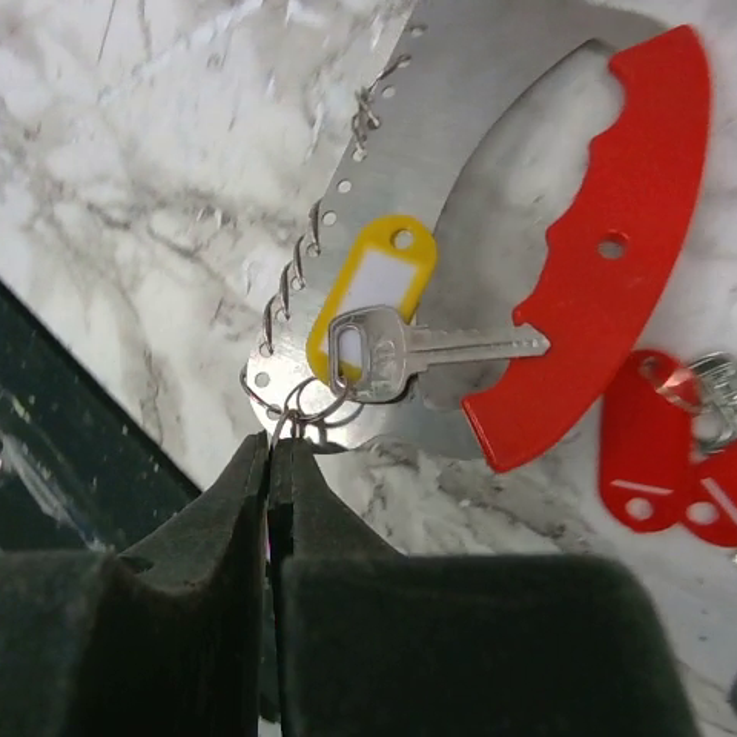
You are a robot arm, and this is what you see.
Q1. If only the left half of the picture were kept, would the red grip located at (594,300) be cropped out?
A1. yes

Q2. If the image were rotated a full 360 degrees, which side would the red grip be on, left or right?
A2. right

